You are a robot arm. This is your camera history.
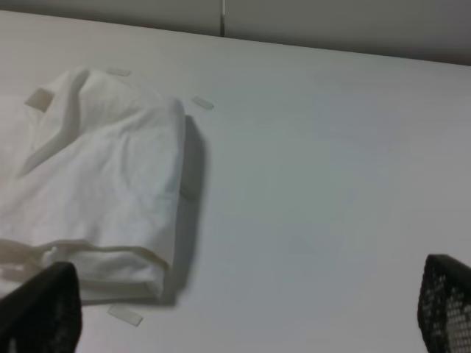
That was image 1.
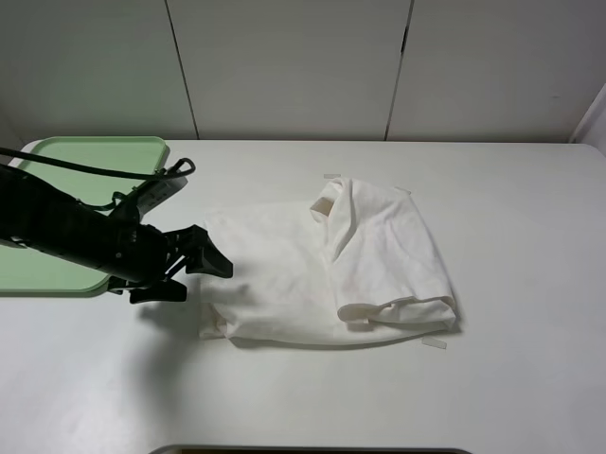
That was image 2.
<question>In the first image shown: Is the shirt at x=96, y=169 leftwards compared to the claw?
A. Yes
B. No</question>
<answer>A</answer>
